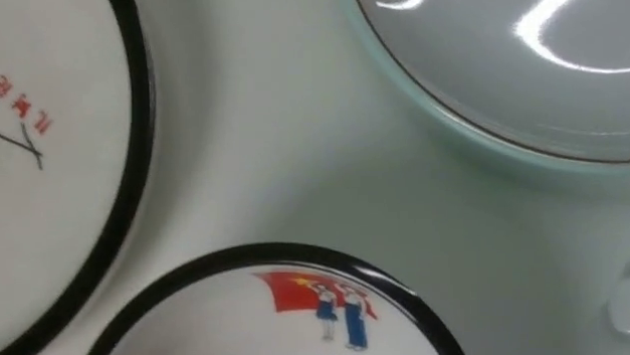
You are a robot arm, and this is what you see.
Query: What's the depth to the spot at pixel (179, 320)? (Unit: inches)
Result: Roughly 10.1 inches.
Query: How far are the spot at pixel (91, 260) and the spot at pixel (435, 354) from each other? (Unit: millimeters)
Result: My estimate is 115 millimeters.
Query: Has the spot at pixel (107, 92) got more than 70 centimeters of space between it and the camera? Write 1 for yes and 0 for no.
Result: 0
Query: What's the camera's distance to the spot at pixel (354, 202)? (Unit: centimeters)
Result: 30.0 centimeters from the camera.
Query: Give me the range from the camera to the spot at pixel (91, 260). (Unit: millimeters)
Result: Estimated at 291 millimeters.
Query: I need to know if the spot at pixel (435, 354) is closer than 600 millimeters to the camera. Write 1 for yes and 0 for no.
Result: 1
